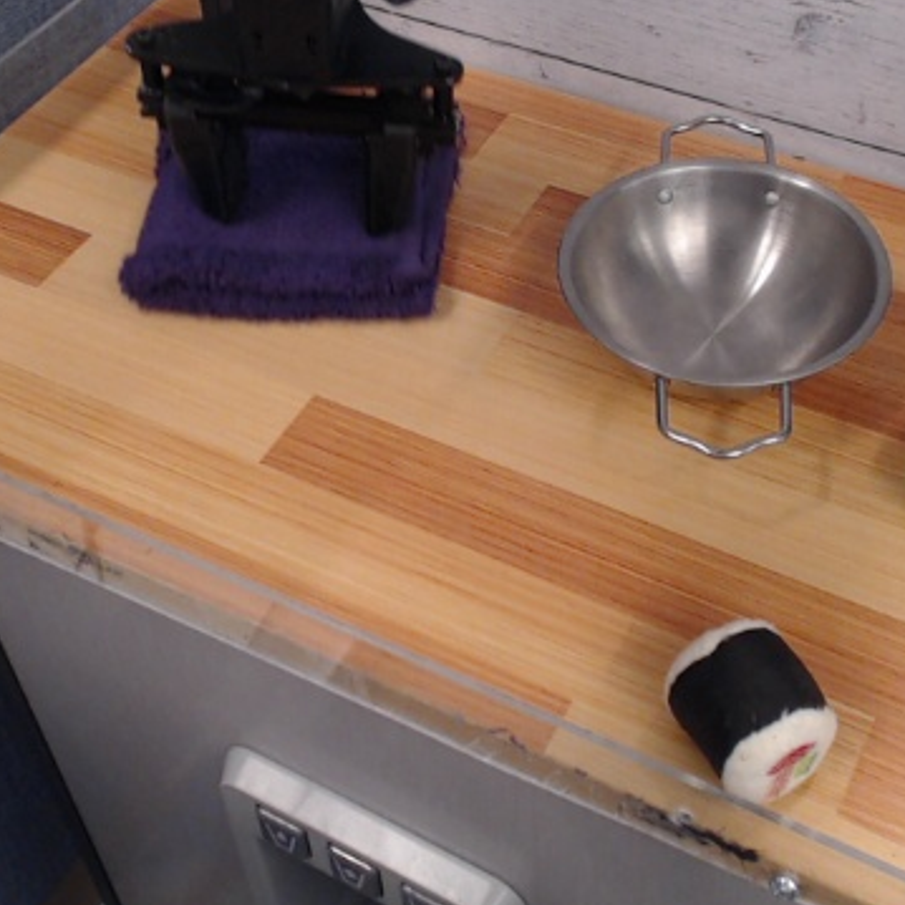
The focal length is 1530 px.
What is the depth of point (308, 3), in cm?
43.8
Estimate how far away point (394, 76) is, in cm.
46.2
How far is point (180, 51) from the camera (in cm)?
46.6
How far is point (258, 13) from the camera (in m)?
0.442
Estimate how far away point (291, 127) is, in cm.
48.4
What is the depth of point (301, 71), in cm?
45.8
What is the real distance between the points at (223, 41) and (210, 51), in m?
0.006
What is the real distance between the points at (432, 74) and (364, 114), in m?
0.028
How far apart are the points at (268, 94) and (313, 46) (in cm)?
3.7
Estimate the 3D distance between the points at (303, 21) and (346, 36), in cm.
3.1
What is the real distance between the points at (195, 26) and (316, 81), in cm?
4.6
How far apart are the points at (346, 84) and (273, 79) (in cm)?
2.2
